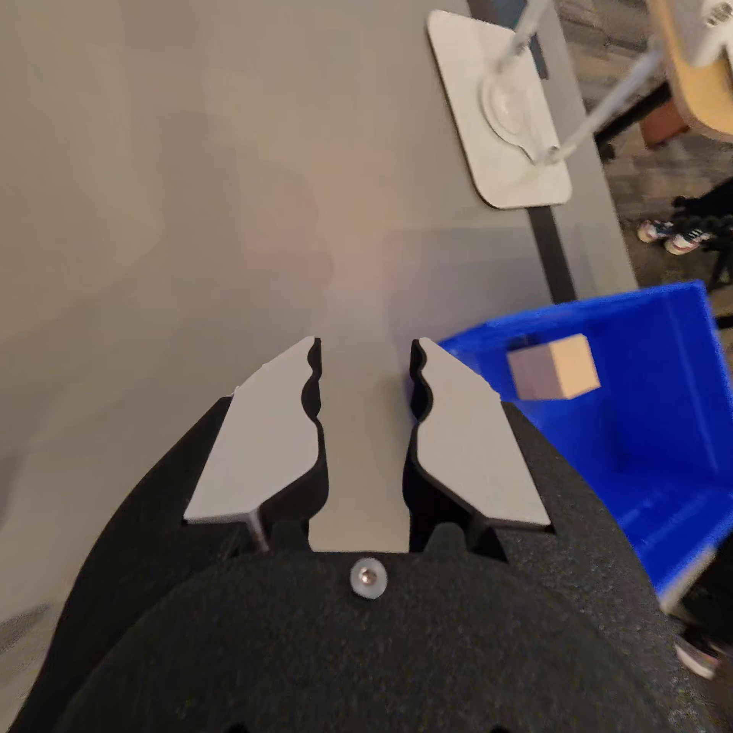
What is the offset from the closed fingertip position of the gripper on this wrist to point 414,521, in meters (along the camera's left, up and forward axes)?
(-0.039, -0.141, 0.115)

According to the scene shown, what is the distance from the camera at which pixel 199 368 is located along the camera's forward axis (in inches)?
8.44

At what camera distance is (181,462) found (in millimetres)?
72

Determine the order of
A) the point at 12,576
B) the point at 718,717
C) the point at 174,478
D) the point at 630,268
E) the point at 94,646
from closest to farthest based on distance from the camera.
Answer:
the point at 94,646 < the point at 174,478 < the point at 12,576 < the point at 630,268 < the point at 718,717

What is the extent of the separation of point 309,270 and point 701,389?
404mm

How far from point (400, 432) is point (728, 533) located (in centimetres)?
228.3

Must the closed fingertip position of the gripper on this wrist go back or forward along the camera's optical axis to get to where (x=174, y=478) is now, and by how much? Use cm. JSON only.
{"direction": "back", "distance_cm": 7.5}

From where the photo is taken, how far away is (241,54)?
25.2cm

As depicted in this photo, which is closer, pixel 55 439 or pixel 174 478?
pixel 174 478

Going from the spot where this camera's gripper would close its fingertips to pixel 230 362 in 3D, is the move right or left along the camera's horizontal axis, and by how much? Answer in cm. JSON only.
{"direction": "left", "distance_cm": 9.9}

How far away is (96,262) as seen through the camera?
19.9 centimetres

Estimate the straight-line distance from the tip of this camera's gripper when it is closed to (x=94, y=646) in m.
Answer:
0.118

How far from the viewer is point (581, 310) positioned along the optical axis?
0.803 feet

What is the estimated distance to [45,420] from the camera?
180 mm

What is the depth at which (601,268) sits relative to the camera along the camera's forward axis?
0.413 m

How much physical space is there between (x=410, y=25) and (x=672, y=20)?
238 millimetres

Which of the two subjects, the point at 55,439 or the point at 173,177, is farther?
the point at 173,177

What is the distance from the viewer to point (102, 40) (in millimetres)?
214

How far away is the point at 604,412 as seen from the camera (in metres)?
0.376

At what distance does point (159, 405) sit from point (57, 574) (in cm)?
10.4

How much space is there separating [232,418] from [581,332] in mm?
424

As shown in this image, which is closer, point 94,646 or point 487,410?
point 94,646

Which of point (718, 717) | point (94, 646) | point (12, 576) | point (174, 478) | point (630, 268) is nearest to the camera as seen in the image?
point (94, 646)

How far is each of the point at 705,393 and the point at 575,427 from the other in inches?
4.67

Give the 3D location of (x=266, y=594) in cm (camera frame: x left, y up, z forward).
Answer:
(1.5, -3.5, 4.7)

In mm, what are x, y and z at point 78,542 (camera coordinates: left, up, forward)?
(168, -102, 179)

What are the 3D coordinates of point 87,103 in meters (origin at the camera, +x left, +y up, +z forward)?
(0.187, 0.176, 0.206)
